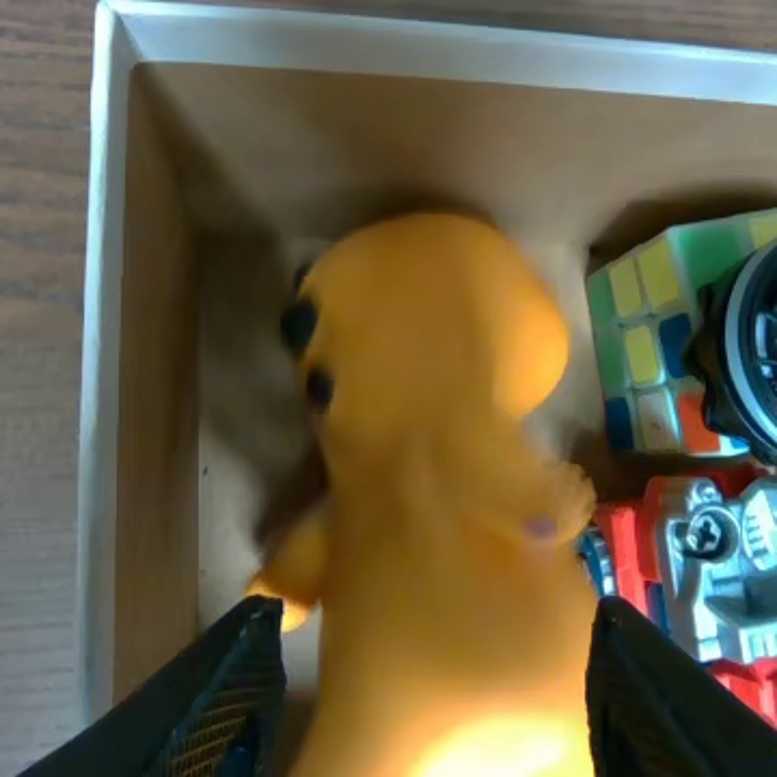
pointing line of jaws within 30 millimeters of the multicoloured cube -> No
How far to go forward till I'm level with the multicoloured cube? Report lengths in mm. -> 101 millimeters
